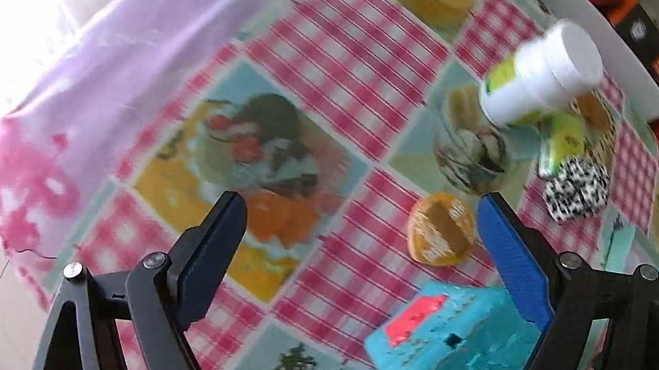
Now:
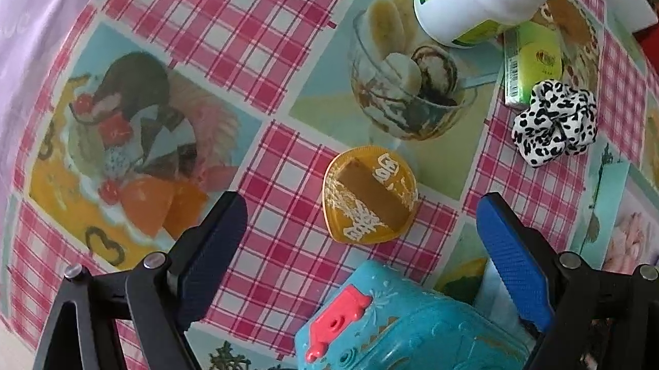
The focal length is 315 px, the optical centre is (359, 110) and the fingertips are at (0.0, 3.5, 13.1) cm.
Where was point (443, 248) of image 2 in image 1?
[488, 280]
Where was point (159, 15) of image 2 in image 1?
[293, 68]
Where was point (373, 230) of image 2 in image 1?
[443, 254]
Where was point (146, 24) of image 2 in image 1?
[282, 73]
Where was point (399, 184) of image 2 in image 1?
[464, 223]
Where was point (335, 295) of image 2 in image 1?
[406, 306]
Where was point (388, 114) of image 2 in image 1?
[457, 174]
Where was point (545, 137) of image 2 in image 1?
[568, 200]
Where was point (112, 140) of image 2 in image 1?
[243, 158]
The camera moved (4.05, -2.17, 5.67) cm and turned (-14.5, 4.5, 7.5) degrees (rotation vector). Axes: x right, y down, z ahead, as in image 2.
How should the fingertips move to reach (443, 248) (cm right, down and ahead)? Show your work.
In image 1: (488, 280)
Lens distortion: too large to triangulate
Depth ≈ 17.1 cm
Right of the camera ≈ 5.0 cm
Down from the camera ≈ 8.2 cm
From the fingertips = (right, down, depth) - fingertips = (5.0, 8.2, 17.1) - (0.0, 3.5, 13.1) = (5.0, 4.7, 4.0) cm
Between the fingers? no
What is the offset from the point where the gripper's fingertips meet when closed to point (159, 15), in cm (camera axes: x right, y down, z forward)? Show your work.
In image 1: (293, 68)
Lens distortion: too large to triangulate
Depth ≈ 14.0 cm
Right of the camera ≈ -10.9 cm
Down from the camera ≈ -5.2 cm
From the fingertips = (right, down, depth) - fingertips = (-10.9, -5.2, 14.0) - (0.0, 3.5, 13.1) = (-10.9, -8.7, 0.9) cm
Between the fingers? no
